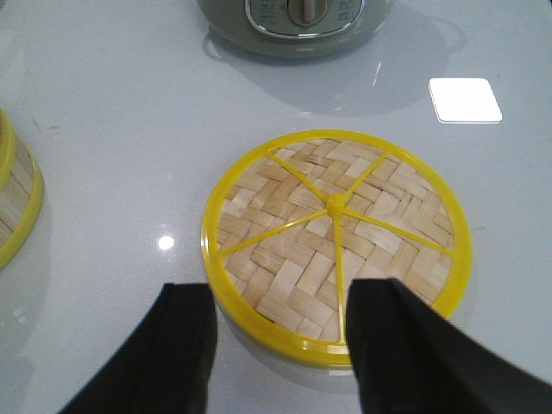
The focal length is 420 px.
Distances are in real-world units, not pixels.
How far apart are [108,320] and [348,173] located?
22.3 cm

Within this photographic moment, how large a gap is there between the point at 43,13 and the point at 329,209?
50.0cm

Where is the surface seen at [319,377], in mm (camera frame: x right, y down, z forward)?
(32, 126, 298)

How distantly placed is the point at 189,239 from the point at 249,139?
128 mm

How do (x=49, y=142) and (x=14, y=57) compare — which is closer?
(x=49, y=142)

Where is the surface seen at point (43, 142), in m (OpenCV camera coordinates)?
(-0.232, -0.055, 0.434)

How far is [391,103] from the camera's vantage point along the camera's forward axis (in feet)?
1.529

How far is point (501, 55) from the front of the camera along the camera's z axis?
20.22 inches

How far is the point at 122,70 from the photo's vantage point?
0.502 metres

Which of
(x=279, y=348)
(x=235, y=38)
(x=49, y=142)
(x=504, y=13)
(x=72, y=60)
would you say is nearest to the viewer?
(x=279, y=348)

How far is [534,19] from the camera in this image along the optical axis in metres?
0.559

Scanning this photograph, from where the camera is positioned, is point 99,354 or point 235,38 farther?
point 235,38

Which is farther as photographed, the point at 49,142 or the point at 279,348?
the point at 49,142

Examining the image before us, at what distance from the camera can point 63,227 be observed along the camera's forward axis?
1.225 ft

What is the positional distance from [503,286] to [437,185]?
0.095 metres

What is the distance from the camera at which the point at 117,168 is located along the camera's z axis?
41.3 cm

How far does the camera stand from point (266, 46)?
1.546 ft

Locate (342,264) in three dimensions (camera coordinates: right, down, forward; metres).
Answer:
(0.051, 0.049, 0.309)

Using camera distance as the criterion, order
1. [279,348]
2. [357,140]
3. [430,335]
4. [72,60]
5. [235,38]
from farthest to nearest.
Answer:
[72,60], [235,38], [357,140], [279,348], [430,335]

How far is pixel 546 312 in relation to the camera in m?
0.325

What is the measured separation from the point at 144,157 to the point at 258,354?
22.4 centimetres

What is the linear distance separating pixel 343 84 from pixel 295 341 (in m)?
0.304

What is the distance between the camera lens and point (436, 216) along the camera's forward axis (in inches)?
13.68
